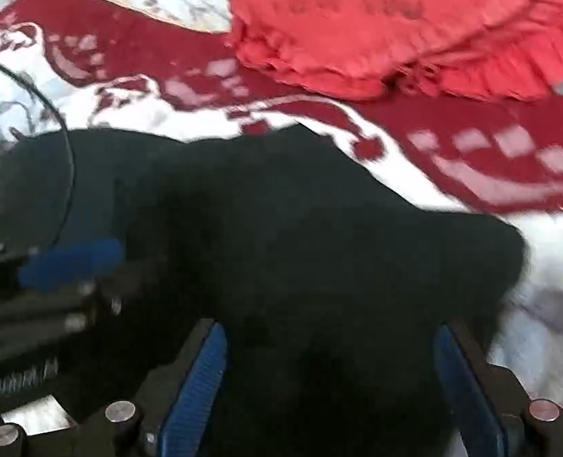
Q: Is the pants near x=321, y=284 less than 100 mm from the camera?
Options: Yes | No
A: No
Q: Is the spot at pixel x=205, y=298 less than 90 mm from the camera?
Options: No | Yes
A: No
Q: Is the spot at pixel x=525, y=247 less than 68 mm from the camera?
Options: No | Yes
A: No
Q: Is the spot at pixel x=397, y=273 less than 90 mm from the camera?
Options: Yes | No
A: No
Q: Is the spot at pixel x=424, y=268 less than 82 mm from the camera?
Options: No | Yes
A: No
